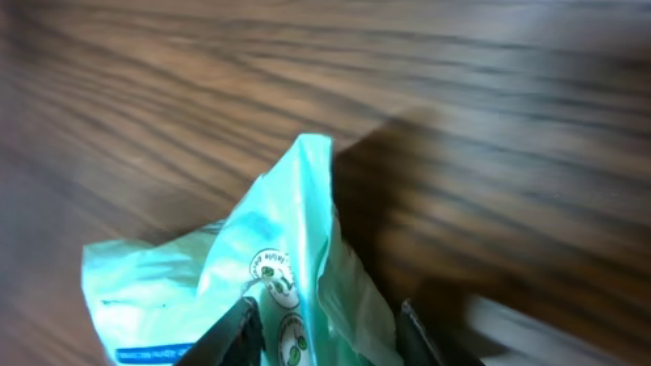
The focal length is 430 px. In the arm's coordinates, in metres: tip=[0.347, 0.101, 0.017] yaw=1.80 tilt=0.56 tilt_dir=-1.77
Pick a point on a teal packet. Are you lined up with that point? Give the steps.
Teal packet: pixel (271, 256)
Spot straight below the gripper: (326, 321)
Gap right in the picture ≈ -0.011 m
Gap up in the picture ≈ 0.015 m
Picture right, in the arm's axes = (cos(yaw), sin(yaw)) = (cos(1.80), sin(1.80)) = (-0.227, 0.974)
Picture up, in the arm's axes = (-sin(yaw), cos(yaw)) = (-0.974, -0.227)
Move = gap right × picture right + gap up × picture up = -0.011 × (-0.227, 0.974) + 0.015 × (-0.974, -0.227) = (-0.012, -0.014) m
Target = tip + move = (0.347, 0.101) + (-0.012, -0.014) = (0.335, 0.087) m
Length of the move = √((-0.012)² + (-0.014)²) = 0.018 m
Lined up (within 0.02 m)? 0.018 < 0.02, so yes
